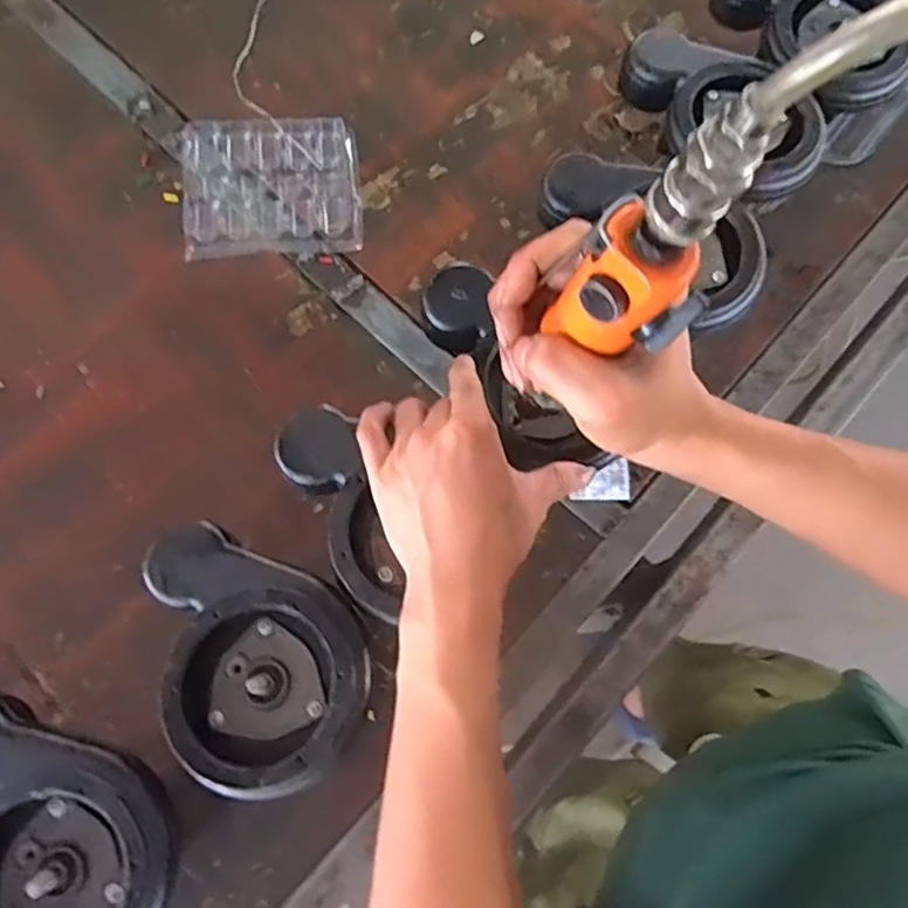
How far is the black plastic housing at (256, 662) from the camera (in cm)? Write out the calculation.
Edge pixels: (217, 524), (218, 795)
Actual size ≈ 16.1 cm
Size in the image = sqrt((218 - 217)^2 + (795 - 524)^2) = 271 px
Focal length ≈ 680 px
Depth = focal length * actual size / size in the image = 680 * 16.1 / 271 = 40.4 cm
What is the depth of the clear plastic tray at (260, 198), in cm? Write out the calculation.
Edge pixels: (182, 188), (359, 188)
Actual size ≈ 17.6 cm
Size in the image = 359 - 182 = 177 px
Depth = focal length * actual size / size in the image = 680 * 17.6 / 177 = 67.6 cm
